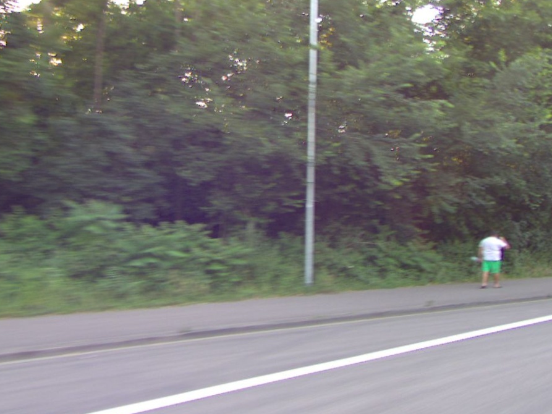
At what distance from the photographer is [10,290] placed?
35.9 feet

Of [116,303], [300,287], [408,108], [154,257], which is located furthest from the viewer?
[408,108]

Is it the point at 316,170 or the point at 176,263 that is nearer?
the point at 176,263

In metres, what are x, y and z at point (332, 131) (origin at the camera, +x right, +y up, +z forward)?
(1.60, 2.17, 19.18)

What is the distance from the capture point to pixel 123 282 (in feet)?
41.7

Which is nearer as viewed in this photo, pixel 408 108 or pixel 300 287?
pixel 300 287

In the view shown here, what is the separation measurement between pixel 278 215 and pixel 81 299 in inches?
428

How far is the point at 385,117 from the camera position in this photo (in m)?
18.6

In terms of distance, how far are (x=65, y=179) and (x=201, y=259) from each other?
3.90 m

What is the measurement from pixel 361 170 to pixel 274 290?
5.96m

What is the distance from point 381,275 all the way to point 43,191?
34.6 feet

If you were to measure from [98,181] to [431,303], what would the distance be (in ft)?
27.2

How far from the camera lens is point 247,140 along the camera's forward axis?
1560 centimetres

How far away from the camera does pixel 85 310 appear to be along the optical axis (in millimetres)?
11171

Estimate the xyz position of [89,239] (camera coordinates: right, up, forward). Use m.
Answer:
(-4.14, -0.68, 13.18)

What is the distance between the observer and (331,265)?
18.6 meters

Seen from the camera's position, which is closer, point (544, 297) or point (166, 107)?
point (166, 107)

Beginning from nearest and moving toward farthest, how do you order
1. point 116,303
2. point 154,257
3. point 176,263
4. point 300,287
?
point 116,303
point 154,257
point 176,263
point 300,287

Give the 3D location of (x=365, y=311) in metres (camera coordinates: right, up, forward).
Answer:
(1.74, -2.04, 12.88)

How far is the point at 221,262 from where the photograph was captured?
598 inches

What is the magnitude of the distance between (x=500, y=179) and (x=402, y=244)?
402cm

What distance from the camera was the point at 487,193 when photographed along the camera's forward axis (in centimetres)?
2492

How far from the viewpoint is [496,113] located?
19.8 meters
